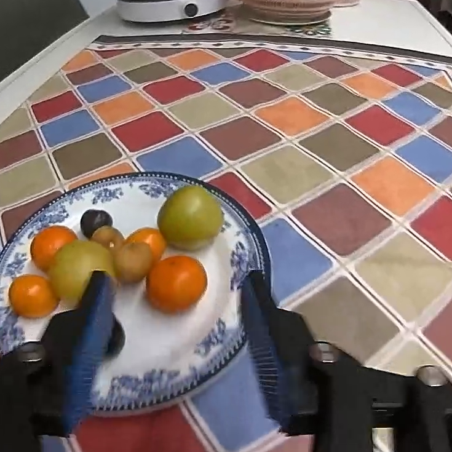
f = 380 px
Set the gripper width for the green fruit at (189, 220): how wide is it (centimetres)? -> Looks like 4.7 centimetres.
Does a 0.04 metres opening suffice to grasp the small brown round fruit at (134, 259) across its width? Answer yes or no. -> yes
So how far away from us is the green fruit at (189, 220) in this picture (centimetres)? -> Roughly 26.9 centimetres.
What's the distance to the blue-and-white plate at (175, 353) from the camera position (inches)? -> About 8.9 inches from the camera.
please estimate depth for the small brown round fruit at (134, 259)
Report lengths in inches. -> Depth: 9.7 inches.
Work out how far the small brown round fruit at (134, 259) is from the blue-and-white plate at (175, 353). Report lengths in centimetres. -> Best guess: 6.8 centimetres.
